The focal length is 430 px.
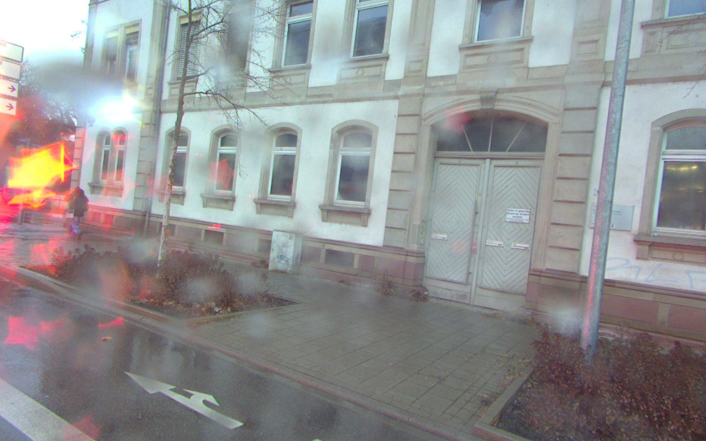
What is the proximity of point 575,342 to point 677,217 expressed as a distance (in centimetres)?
390

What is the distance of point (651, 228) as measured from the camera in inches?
291

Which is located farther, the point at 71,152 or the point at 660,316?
the point at 71,152

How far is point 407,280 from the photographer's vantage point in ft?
32.2

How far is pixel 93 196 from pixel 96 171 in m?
0.98

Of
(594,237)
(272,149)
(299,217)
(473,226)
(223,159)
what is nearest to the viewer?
(594,237)

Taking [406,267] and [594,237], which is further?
[406,267]

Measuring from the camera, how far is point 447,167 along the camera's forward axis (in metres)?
10.0

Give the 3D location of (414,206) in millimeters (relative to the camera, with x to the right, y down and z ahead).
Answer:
(1407, -306, 9910)

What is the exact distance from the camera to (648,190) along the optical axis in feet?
24.4

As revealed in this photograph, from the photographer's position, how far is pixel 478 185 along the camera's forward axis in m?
9.59

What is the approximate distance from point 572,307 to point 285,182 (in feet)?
26.2

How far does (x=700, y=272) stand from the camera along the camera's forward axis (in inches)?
274

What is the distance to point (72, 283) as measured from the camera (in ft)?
24.8

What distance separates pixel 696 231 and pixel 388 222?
229 inches

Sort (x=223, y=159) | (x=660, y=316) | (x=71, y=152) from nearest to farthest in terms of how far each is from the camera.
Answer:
(x=660, y=316) < (x=223, y=159) < (x=71, y=152)

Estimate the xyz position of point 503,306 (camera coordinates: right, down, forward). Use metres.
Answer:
(3.19, 1.75, 9.02)

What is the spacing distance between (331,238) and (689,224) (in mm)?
7422

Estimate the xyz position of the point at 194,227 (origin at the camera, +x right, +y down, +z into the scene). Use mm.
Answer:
(-5065, 223, 14074)

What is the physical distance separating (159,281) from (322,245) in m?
4.63

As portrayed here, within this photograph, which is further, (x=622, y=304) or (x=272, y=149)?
(x=272, y=149)

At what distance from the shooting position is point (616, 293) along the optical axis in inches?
290

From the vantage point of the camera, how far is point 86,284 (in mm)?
7701
